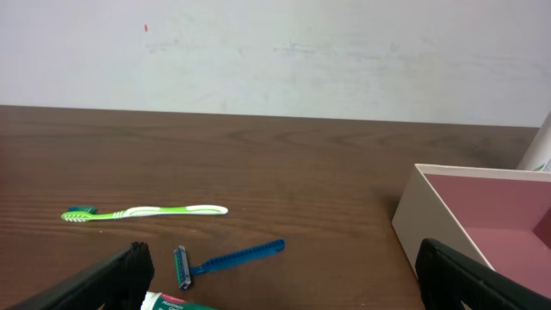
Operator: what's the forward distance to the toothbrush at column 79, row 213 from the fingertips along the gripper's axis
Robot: 19.2 centimetres.
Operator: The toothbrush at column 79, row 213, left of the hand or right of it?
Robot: Left.
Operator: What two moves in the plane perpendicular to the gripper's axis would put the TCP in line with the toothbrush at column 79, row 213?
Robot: 23.4 centimetres left / 13.4 centimetres down.
